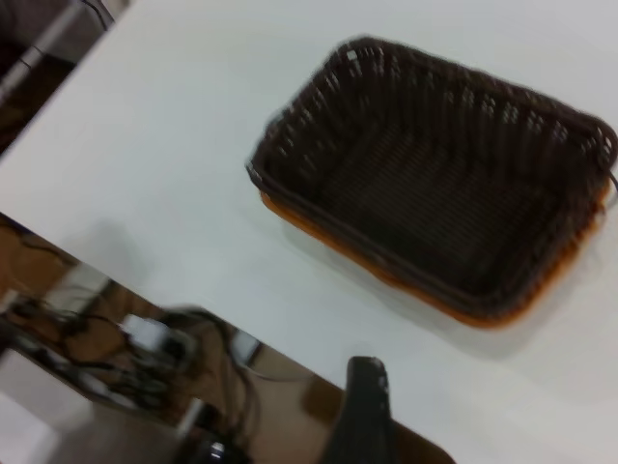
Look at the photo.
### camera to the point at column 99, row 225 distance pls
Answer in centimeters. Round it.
Approximately 82 centimeters.

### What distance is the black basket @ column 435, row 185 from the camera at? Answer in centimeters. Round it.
Somewhere near 66 centimeters.

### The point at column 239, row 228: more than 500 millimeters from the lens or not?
Yes.

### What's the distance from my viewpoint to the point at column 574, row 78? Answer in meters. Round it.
The point at column 574, row 78 sits about 0.68 meters away.

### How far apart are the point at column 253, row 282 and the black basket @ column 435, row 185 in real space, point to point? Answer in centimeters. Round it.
It's about 24 centimeters.

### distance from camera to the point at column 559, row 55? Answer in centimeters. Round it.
70 centimeters.

